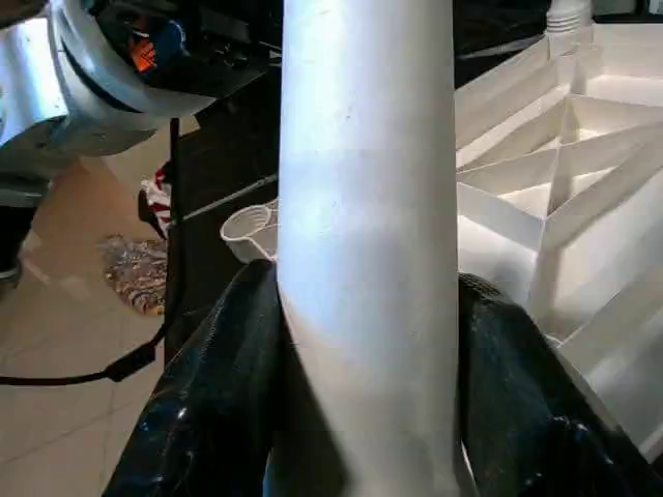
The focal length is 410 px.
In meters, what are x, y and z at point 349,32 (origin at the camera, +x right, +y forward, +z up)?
(0.004, 0.083, 0.045)

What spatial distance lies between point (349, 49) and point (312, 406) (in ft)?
0.239

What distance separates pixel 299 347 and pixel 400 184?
3.9cm

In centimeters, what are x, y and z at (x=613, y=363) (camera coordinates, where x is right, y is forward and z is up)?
(13.4, 19.3, -5.3)

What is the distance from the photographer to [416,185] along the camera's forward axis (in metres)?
0.083

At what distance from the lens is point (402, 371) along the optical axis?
0.081 m

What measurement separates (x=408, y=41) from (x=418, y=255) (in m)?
0.044

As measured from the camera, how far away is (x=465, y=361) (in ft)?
0.285

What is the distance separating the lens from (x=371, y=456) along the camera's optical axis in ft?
0.265

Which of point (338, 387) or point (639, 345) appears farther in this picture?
point (639, 345)

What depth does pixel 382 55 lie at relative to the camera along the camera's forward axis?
3.25 inches

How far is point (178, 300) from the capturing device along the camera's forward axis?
388 millimetres

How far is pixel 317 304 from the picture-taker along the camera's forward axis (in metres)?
0.083

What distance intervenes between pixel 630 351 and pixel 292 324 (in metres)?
0.190

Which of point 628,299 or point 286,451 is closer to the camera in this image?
point 286,451

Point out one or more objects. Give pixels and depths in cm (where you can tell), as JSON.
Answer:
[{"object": "X-braced ribs", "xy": [559, 185]}, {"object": "leg", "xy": [369, 227], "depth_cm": 8.1}]

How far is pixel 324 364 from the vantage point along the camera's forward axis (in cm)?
8.2

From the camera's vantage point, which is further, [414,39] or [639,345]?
[639,345]
